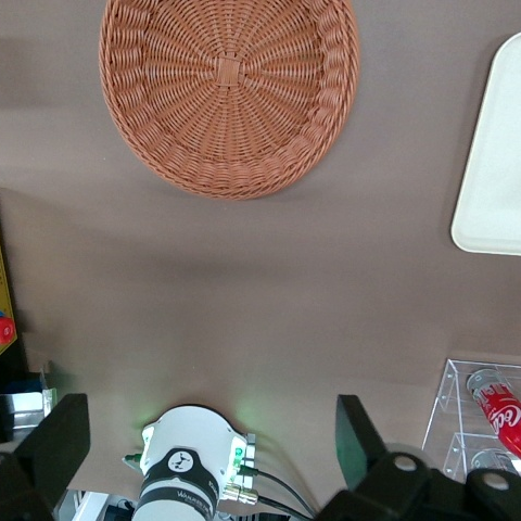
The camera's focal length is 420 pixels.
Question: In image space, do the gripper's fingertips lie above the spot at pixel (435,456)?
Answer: yes

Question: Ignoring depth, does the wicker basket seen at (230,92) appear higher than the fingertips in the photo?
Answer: yes

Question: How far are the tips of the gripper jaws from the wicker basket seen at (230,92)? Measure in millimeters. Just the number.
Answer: 442

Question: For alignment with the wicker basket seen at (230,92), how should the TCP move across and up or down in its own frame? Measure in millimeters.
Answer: left by 6, up by 204

